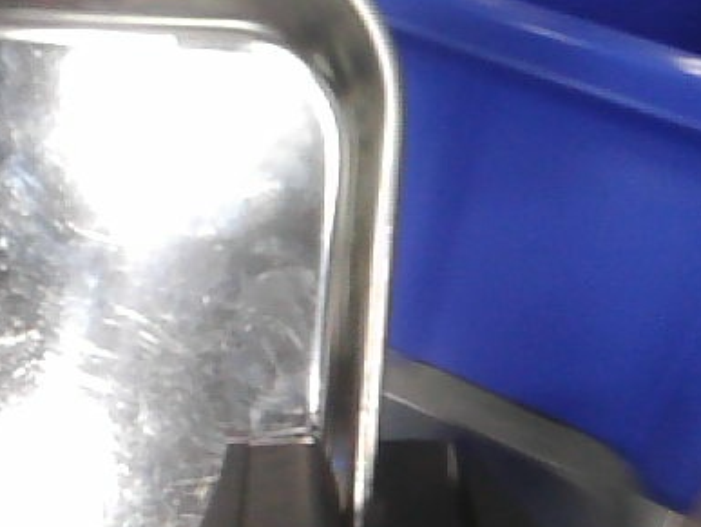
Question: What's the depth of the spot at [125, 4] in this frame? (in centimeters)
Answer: Around 15.7 centimeters.

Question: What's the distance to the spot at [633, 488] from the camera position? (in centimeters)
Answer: About 34.7 centimeters.

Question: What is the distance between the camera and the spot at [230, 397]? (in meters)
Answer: Roughly 0.149 meters.

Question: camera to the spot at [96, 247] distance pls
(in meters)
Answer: It's about 0.152 meters away.

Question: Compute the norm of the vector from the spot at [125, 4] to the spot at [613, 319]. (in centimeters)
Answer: ~22.0 centimeters

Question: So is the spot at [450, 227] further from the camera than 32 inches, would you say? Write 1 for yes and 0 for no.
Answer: 0

